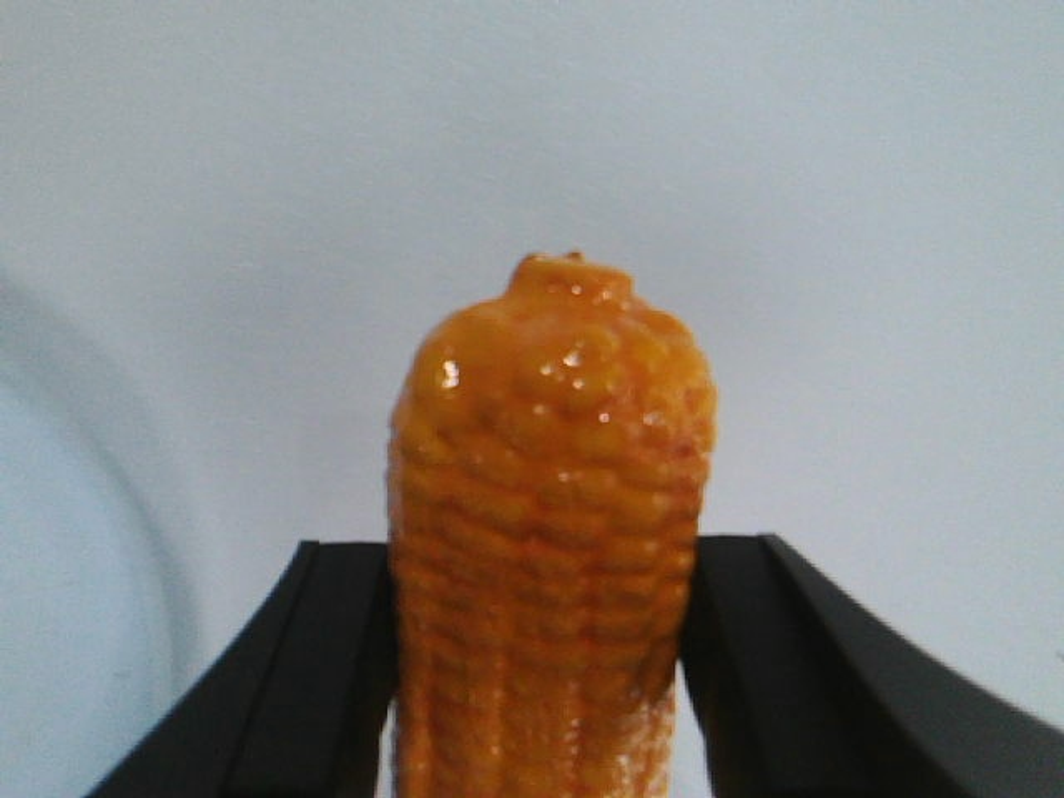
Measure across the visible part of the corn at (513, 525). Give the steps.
True size ≈ 3.8 cm
Edge pixels: (391, 525), (695, 525)
Apparent size = 695 - 391 = 304 px
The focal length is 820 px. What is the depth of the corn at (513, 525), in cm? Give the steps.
Depth = focal length · true size / apparent size = 820 · 3.8 / 304 = 10.2 cm
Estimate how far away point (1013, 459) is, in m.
0.21
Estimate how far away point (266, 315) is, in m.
0.21
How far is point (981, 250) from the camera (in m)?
0.21
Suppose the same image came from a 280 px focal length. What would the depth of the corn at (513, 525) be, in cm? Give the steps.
Depth = focal length · true size / apparent size = 280 · 3.8 / 304 = 3.5 cm
